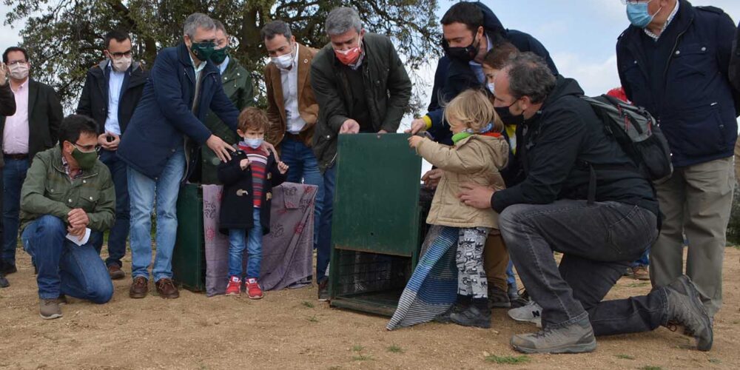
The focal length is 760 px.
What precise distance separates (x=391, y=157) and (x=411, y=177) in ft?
0.58

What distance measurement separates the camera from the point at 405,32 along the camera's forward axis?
13141 mm

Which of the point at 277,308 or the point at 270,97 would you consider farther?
the point at 270,97

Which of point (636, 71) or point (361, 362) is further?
point (636, 71)

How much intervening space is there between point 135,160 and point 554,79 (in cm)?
285

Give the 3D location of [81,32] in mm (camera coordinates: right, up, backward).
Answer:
(-4654, 2461, -12297)

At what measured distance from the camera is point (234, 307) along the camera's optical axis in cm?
493

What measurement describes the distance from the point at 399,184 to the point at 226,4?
8.23 metres

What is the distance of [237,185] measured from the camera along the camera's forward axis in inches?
207

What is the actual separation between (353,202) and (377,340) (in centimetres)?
103

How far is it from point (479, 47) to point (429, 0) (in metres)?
8.87

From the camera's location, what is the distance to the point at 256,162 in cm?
532

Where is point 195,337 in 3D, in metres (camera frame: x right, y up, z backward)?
(-0.93, -0.81, -4.09)

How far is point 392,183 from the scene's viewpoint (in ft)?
15.0

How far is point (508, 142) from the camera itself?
14.7 feet

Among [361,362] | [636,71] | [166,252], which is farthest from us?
[166,252]

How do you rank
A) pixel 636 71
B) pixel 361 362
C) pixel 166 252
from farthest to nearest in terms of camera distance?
pixel 166 252
pixel 636 71
pixel 361 362

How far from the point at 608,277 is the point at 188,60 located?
3.14 metres

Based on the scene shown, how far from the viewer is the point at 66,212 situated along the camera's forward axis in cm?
487

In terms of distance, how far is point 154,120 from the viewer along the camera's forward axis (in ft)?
17.3

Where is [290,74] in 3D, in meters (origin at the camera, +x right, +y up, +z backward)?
(-0.60, 0.83, -5.76)

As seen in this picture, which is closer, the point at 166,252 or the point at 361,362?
the point at 361,362

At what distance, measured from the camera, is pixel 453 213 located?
428 centimetres
